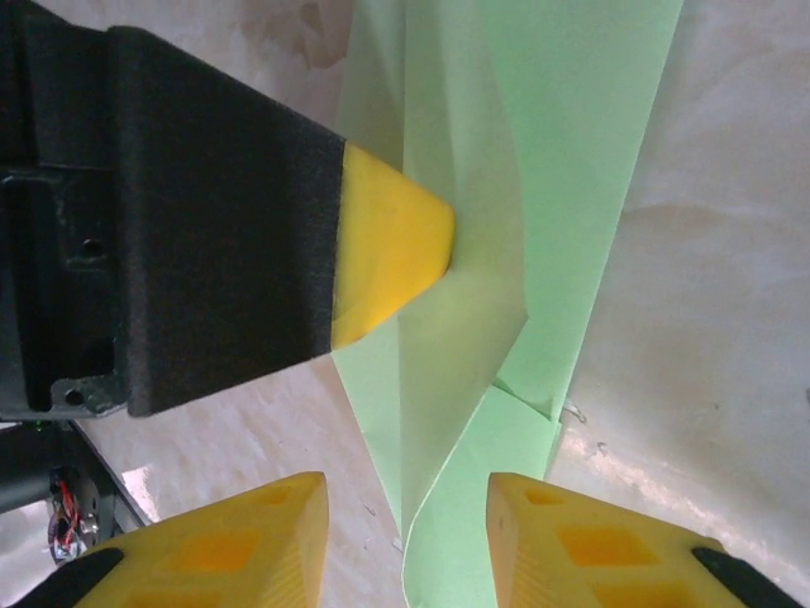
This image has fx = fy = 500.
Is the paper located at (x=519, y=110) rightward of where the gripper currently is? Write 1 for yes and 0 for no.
1
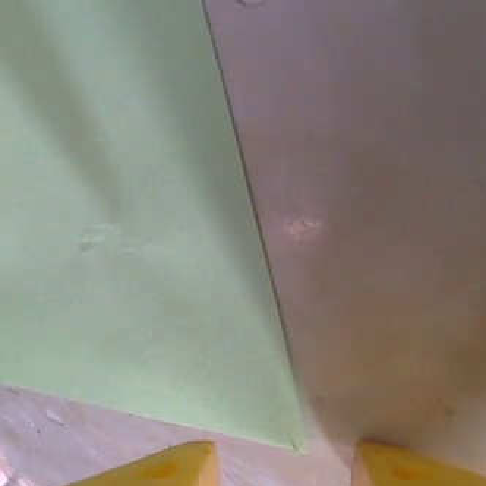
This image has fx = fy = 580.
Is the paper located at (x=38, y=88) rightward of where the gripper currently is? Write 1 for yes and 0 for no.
0
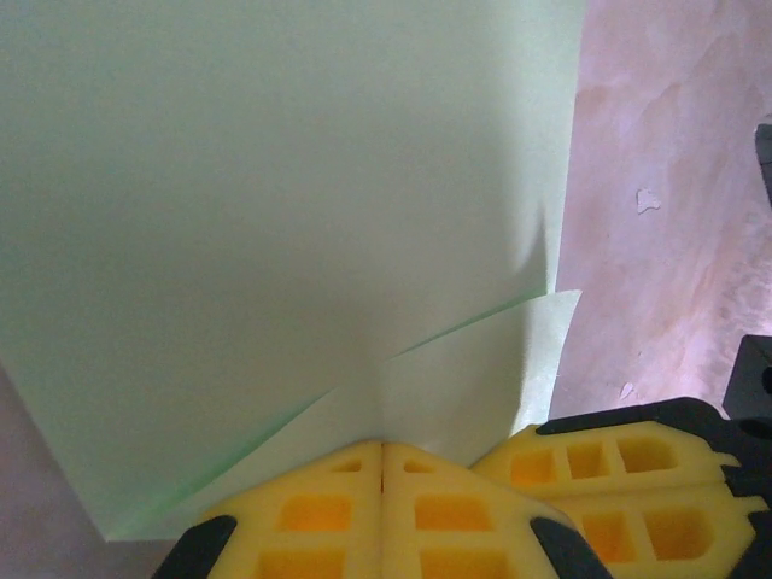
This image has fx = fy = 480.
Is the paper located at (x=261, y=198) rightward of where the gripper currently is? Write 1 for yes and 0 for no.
0
